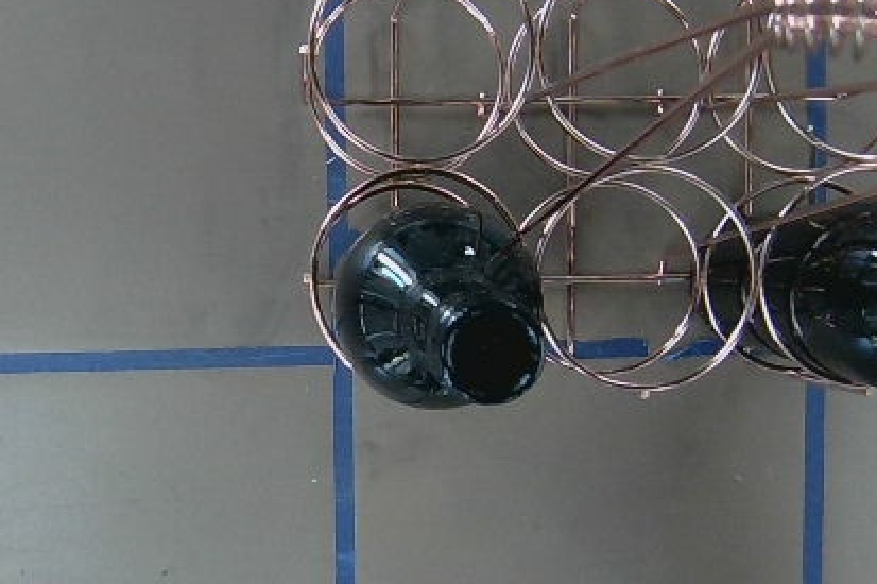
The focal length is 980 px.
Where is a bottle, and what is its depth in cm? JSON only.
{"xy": [463, 345], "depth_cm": 23.9}
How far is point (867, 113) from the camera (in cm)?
48.2
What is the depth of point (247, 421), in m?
0.495
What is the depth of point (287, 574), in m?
0.500
